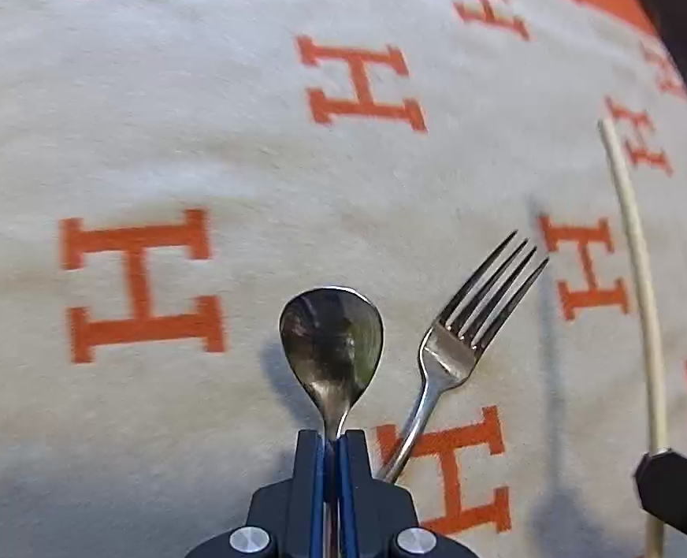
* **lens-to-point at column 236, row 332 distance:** 14 centimeters
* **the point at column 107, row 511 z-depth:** 11 centimeters
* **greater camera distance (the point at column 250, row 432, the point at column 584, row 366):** the point at column 584, row 366
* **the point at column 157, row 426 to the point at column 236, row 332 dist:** 4 centimeters
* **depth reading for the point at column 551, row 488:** 16 centimeters
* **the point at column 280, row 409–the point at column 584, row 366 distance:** 12 centimeters
